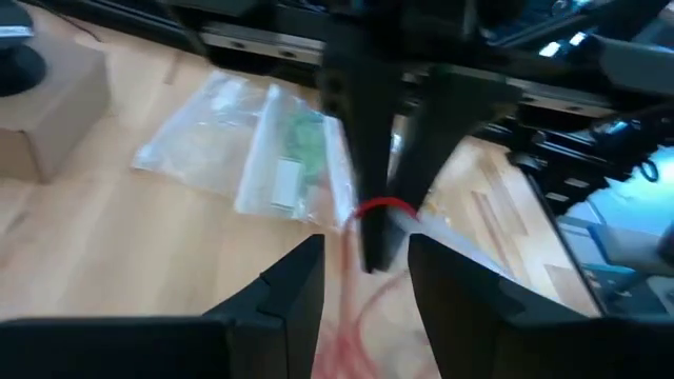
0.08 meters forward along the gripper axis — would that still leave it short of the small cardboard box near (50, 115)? yes
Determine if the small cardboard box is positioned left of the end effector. yes
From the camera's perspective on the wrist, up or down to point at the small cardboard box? up
